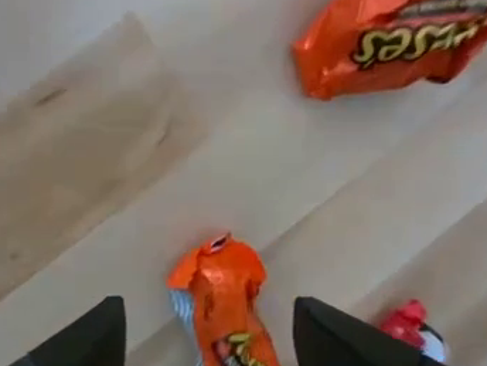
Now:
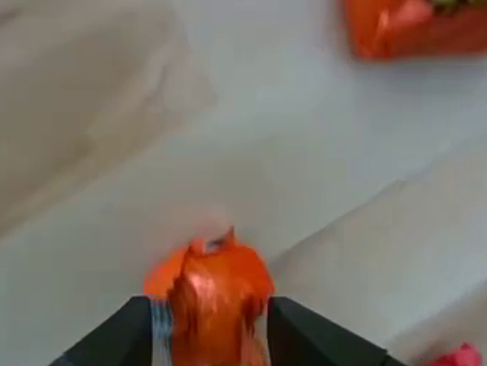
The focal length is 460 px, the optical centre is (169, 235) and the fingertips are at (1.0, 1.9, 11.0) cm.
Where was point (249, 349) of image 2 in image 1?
[251, 320]
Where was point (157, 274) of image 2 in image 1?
[178, 271]
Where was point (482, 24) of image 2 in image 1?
[392, 73]
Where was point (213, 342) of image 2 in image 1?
[226, 317]
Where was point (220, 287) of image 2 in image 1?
[226, 275]
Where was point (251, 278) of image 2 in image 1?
[248, 267]
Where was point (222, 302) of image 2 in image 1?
[230, 287]
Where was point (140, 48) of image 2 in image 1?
[151, 106]
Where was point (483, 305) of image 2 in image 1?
[422, 268]
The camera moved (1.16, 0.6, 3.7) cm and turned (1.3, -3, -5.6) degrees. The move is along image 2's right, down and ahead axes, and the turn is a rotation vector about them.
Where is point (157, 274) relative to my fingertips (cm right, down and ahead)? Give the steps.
Match in image 1: (178, 271)
Lens distortion: small
Corrected for the turn = (178, 271) rotated by (-1.3, 3, 5.6) degrees = (198, 283)
Disparity in x = 198 - 157 = 41 px
Pixels from centre = 198 - 169 = 29 px
Depth = (focal length * move right - pixels from centre * move ahead) / disparity = (460 * 1.16 - 29 * 3.7) / 41 = (533.6 - 107.3) / 41 = 426.3 / 41 = 10.4 cm
Right of the camera = (x - centre x) * depth / focal length = (157 - 169) * 10.4 / 460 = -0.3 cm
Down from the camera = (y - centre y) * depth / focal length = (274 - 235) * 10.4 / 460 = 0.9 cm
From the fingertips = (right, down, depth) - fingertips = (-0.3, 0.9, 10.4) - (1.0, 1.9, 11.0) = (-1.3, -1.0, -0.6) cm
Would the fingertips close on that exact spot? maybe
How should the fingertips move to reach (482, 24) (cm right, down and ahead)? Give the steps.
Match in image 1: (392, 73)
Lens distortion: small
Corrected for the turn = (392, 73) rotated by (-1.3, 3, 5.6) degrees = (435, 104)
Disparity in y = 104 - 24 = 80 px
Pixels from centre = 104 - 235 = -131 px
Depth = (focal length * move down - pixels from centre * move ahead) / disparity = (460 * 0.6 - (-131) * 3.7) / 80 = (276 - (-484.7)) / 80 = 760.7 / 80 = 9.5 cm
Right of the camera = (x - centre x) * depth / focal length = (482 - 169) * 9.5 / 460 = 6.5 cm
Down from the camera = (y - centre y) * depth / focal length = (24 - 235) * 9.5 / 460 = -4.4 cm
From the fingertips = (right, down, depth) - fingertips = (6.5, -4.4, 9.5) - (1.0, 1.9, 11.0) = (5.5, -6.3, -1.5) cm
Would the fingertips close on that exact spot? no
